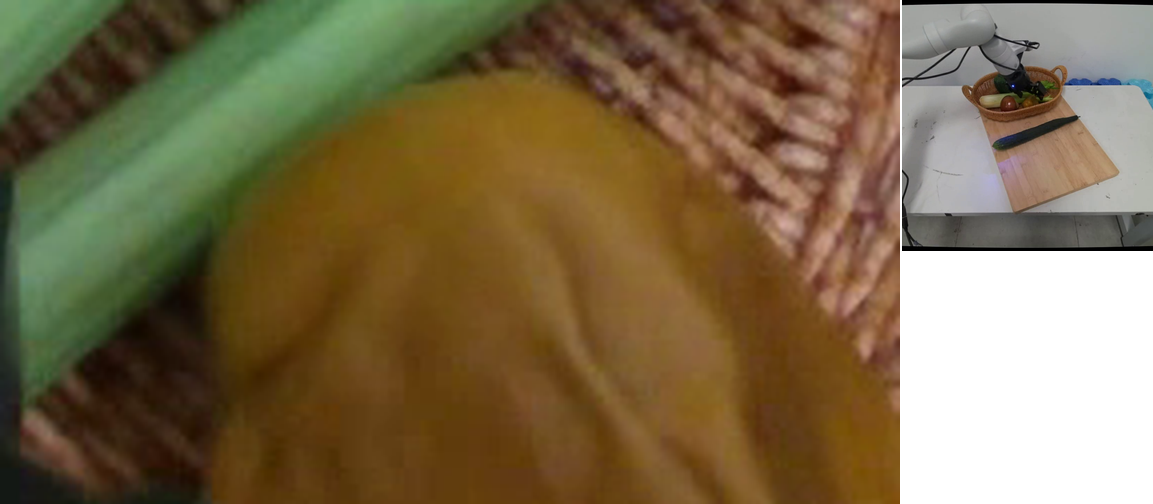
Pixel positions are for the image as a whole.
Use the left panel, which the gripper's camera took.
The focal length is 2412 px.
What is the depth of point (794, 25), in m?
0.252
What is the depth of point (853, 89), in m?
0.250
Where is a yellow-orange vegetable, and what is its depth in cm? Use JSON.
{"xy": [554, 377], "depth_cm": 18.2}
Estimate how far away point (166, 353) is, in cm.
22.6
